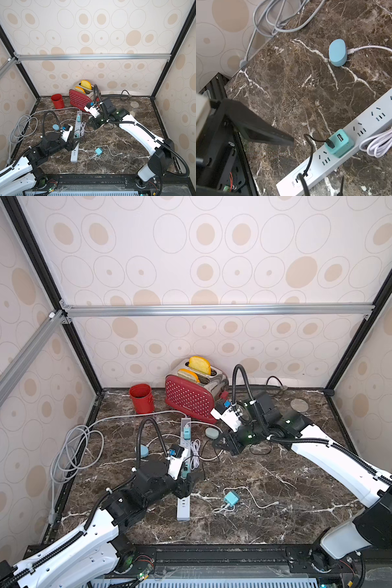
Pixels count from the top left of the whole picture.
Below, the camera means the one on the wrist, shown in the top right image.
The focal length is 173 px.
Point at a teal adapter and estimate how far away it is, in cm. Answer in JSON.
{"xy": [338, 143], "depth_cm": 28.1}
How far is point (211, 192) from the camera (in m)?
0.155
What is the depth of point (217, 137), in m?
0.178
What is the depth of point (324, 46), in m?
0.456
